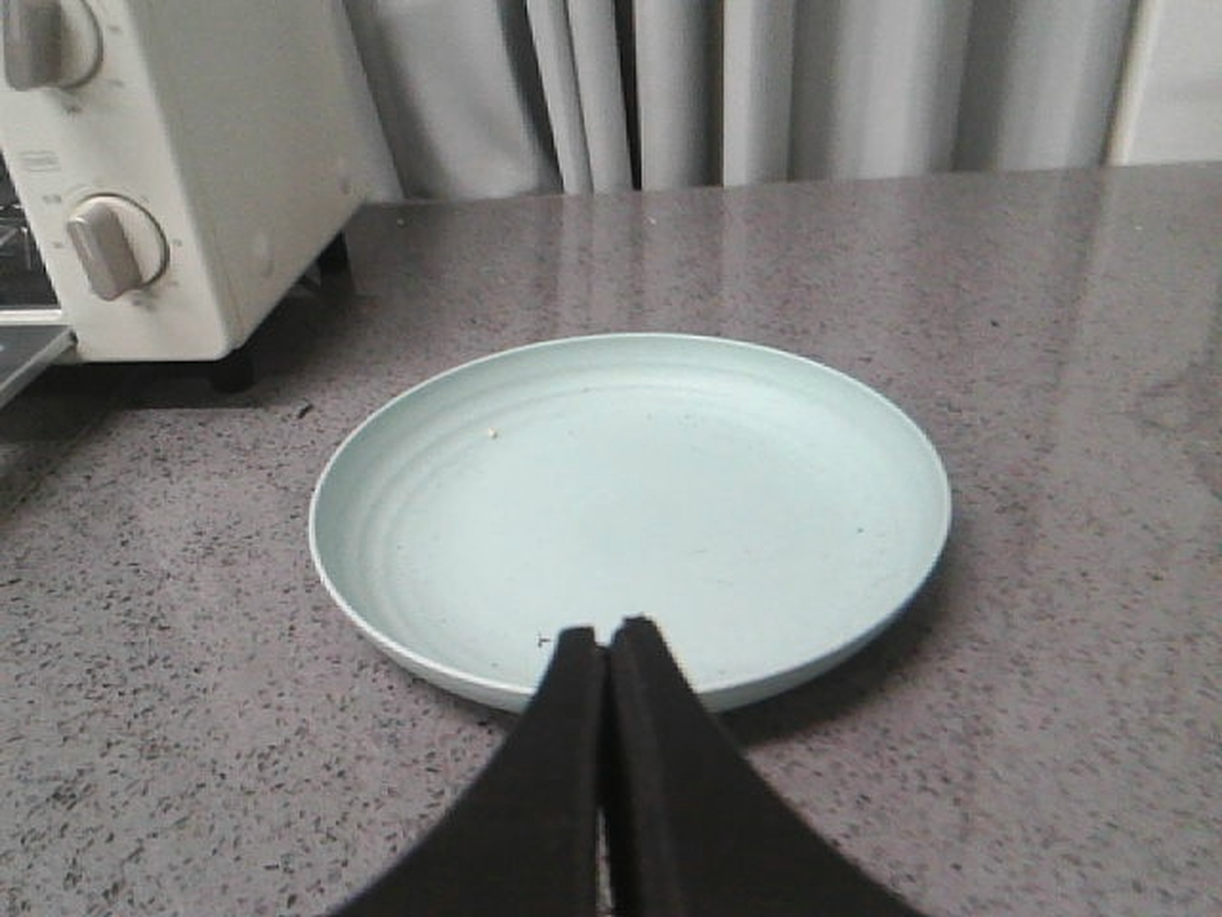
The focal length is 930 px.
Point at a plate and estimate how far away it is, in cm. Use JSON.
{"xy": [718, 488], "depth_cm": 32.9}
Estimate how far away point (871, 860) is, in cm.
20.9
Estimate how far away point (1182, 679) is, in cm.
25.0
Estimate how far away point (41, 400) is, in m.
0.42
